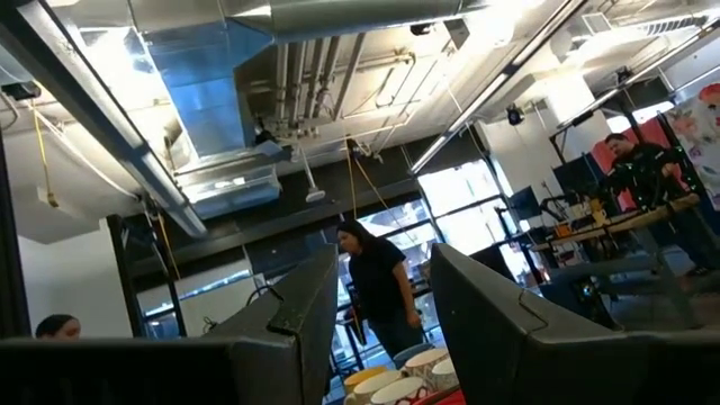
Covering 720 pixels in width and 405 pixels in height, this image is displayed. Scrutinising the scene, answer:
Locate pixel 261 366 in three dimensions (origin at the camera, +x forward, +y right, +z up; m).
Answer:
(0.039, -0.010, -0.017)

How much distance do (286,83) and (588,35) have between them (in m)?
2.77

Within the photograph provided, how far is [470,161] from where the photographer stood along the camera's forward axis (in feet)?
15.96

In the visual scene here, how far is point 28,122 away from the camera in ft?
8.13

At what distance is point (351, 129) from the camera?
4.14m

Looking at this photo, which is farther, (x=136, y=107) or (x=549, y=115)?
(x=549, y=115)

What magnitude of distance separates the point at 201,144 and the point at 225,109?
0.50 metres

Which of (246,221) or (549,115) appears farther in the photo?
(549,115)

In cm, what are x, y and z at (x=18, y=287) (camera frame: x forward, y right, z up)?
(88.9, -83.6, -20.5)

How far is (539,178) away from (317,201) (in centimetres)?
274.9

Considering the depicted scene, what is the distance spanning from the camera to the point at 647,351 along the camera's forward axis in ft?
0.13

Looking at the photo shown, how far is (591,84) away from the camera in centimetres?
469.4

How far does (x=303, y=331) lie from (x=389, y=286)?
2128 mm

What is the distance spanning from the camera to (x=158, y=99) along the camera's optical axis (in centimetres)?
264.7

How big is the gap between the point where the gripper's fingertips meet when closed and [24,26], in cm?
213.9

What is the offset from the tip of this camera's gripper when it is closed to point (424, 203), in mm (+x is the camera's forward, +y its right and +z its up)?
(4469, 805, 28)

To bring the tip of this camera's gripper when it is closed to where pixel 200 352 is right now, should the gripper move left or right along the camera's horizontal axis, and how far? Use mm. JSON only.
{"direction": "left", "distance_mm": 25}

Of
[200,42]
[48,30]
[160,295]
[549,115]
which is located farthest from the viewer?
[549,115]

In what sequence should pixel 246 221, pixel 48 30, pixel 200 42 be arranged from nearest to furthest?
1. pixel 48 30
2. pixel 200 42
3. pixel 246 221

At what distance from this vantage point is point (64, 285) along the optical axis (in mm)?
3281

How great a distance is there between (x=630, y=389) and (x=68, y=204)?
13.980 feet

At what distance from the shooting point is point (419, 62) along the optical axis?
346.4cm

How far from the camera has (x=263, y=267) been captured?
13.366 ft

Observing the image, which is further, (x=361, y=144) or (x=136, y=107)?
(x=361, y=144)

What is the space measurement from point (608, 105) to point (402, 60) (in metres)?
2.94

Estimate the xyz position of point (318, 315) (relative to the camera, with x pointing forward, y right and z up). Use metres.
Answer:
(0.073, -0.008, -0.022)

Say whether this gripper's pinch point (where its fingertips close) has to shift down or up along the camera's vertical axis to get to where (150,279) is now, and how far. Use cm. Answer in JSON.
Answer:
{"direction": "down", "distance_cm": 71.1}
